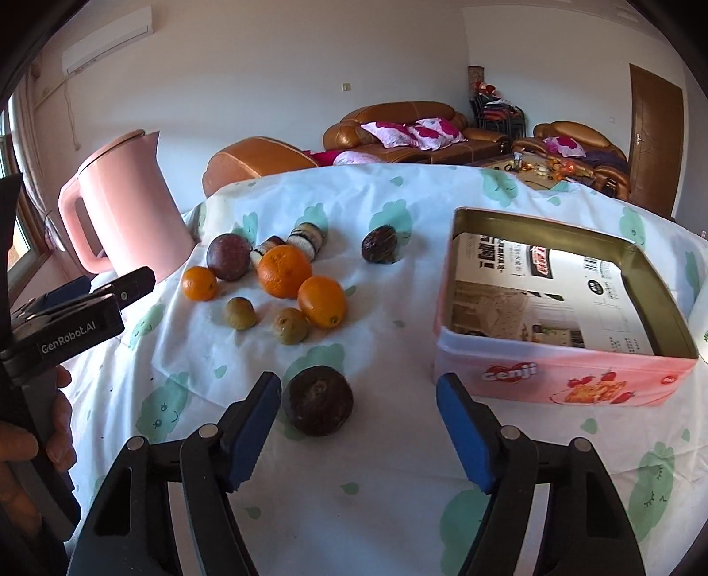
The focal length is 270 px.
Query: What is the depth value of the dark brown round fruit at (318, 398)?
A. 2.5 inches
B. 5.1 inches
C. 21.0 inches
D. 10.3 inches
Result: B
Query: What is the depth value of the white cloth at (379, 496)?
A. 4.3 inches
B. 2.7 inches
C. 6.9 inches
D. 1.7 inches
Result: A
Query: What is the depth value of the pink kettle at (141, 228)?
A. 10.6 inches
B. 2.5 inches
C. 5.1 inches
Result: A
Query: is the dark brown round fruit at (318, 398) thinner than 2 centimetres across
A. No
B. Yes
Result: A
